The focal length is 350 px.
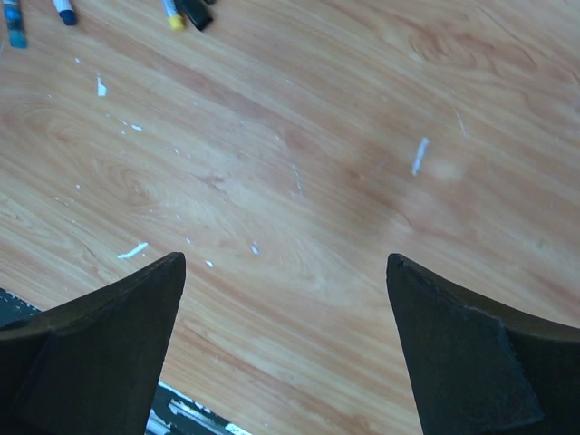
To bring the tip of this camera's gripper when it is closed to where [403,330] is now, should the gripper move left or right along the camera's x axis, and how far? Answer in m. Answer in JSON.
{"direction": "right", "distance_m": 0.049}

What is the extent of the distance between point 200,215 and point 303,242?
87 mm

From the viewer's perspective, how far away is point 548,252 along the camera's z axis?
0.821ft

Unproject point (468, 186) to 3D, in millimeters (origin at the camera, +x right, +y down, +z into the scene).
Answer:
(129, -21, 250)

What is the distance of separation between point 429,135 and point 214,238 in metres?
0.18

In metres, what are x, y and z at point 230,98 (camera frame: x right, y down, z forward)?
(-0.043, -0.088, 0.264)

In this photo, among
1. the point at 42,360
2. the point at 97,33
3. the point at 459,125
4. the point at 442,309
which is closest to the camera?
the point at 42,360

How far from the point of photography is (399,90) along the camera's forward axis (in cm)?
24.3

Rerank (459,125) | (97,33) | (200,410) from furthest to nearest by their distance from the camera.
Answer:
(200,410)
(97,33)
(459,125)

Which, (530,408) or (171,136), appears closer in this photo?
(530,408)

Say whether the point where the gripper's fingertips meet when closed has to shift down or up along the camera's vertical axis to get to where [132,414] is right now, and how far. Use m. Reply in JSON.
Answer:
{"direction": "down", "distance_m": 0.038}

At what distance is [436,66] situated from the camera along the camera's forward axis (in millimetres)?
236

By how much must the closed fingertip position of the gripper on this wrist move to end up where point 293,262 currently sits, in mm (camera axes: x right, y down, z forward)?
(11, 19, 137)

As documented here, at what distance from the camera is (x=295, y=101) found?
25.7cm

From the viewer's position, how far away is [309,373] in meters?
0.31

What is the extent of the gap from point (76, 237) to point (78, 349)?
11.17 inches

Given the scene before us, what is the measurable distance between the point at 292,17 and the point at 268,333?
249 mm

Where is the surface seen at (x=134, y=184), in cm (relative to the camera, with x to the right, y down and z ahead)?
(-12.8, -2.6, 29.4)

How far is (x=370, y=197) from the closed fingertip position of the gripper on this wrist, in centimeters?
13.7

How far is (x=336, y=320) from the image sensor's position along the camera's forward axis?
0.29 m

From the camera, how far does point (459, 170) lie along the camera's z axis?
24.8cm

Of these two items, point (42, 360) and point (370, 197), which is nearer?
point (42, 360)

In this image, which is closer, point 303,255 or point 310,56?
point 310,56

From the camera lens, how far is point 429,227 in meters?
0.26

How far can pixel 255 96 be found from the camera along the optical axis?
0.26 metres

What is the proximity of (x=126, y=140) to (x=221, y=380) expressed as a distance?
0.748 ft
